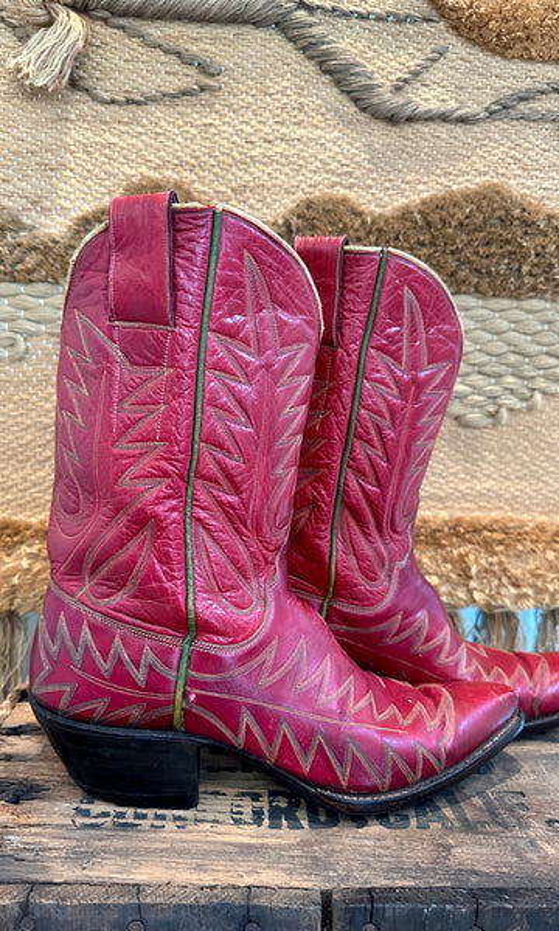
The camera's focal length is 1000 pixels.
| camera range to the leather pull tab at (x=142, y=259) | 54 cm |
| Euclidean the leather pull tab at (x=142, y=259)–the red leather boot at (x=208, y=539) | 16 cm |
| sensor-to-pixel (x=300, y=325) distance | 58 cm |
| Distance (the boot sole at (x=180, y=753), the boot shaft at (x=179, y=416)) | 20 cm |
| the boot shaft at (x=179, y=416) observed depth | 56 cm |
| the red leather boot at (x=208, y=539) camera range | 58 cm |
